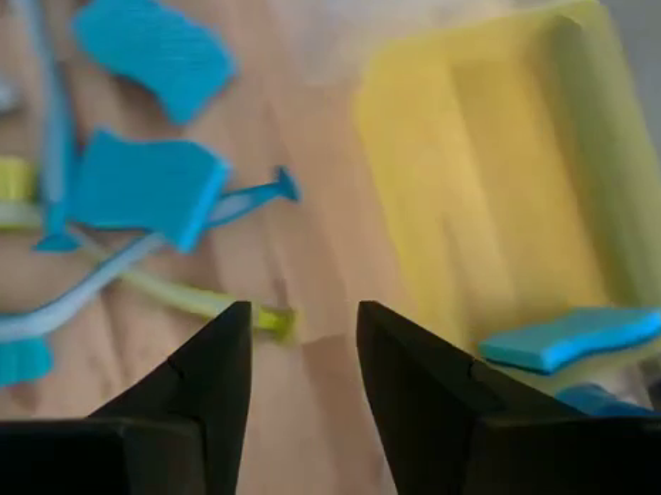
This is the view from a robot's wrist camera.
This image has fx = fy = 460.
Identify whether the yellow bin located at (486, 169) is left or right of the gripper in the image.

Looks like right.

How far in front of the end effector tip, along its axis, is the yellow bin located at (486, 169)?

The yellow bin located at (486, 169) is 0.276m ahead.

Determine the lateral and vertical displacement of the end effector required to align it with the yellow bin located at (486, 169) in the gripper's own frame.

Go 0.167m to the right and 0.024m down.

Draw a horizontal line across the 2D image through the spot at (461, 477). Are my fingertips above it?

Yes.

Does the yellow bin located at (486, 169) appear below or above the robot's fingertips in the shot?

The yellow bin located at (486, 169) appears above the robot's fingertips in the shot.

